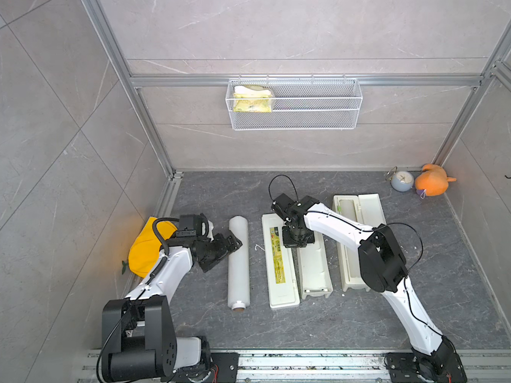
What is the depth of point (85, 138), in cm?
76.2
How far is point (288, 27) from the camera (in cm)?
82.0
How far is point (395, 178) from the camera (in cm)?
115.4
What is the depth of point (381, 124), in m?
1.087
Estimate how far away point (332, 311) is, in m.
0.849
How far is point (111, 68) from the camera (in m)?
0.875
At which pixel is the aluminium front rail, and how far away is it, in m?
(258, 368), 0.763 m
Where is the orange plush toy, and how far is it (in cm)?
(433, 179), 109.3 cm
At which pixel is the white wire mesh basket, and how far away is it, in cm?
(267, 103), 88.4 cm
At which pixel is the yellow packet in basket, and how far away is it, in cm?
(246, 98), 88.5 cm
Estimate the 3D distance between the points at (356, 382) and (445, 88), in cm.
97.8
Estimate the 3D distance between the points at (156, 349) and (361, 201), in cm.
79.6
